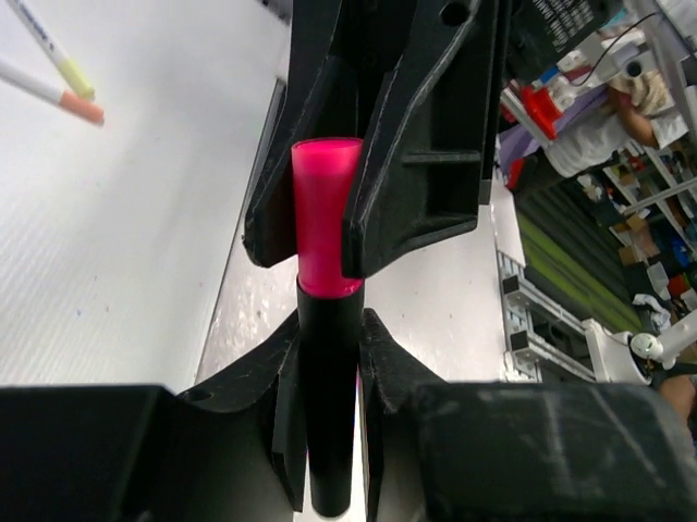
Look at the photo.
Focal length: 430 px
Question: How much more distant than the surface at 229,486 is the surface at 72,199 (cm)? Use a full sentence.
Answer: In this image, the surface at 72,199 is behind the surface at 229,486 by roughly 28.4 cm.

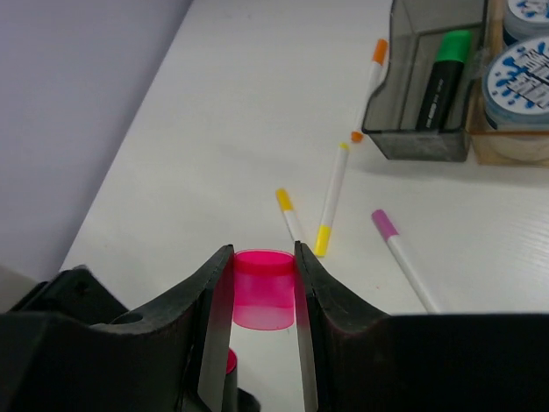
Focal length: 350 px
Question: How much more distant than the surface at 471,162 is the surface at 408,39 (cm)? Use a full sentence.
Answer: In this image, the surface at 408,39 is behind the surface at 471,162 by roughly 5.2 cm.

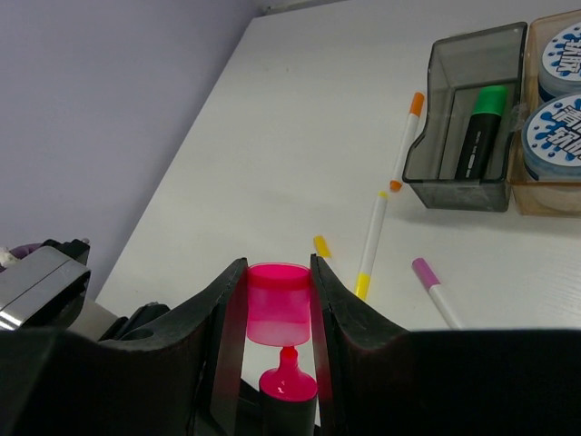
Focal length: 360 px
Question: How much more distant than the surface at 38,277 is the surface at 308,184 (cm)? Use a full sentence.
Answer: In this image, the surface at 308,184 is behind the surface at 38,277 by roughly 31.1 cm.

